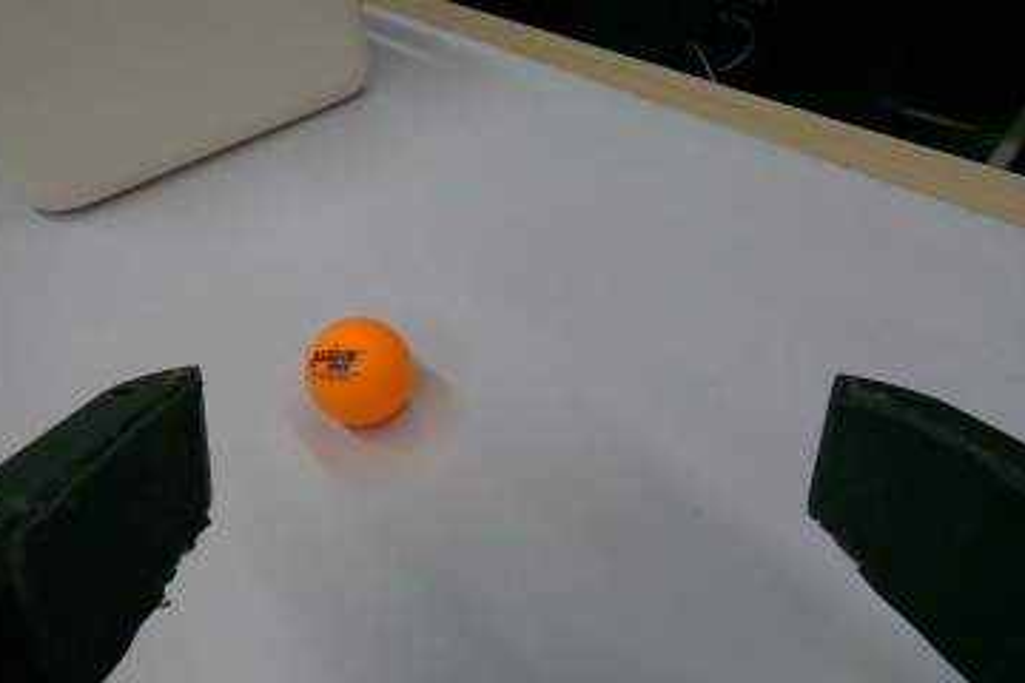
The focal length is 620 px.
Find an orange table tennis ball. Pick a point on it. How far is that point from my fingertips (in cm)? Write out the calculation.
Where the fingertips would meet: at (495, 377), depth ≈ 11.2 cm
Orange table tennis ball: at (357, 359), depth ≈ 21.4 cm
Ahead = object depth - fingertip depth = 21.4 - 11.2 = 10.2 cm
Right of the fingertips ≈ -3.9 cm
Down from the fingertips ≈ 0.0 cm
Distance = sqrt(ahead^2 + right^2 + down^2) = sqrt(10.2^2 + (-3.9)^2 + 0.0^2) = 10.9 cm
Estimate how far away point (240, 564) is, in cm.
20.5
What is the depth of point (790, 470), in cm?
21.5
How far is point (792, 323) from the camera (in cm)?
26.4
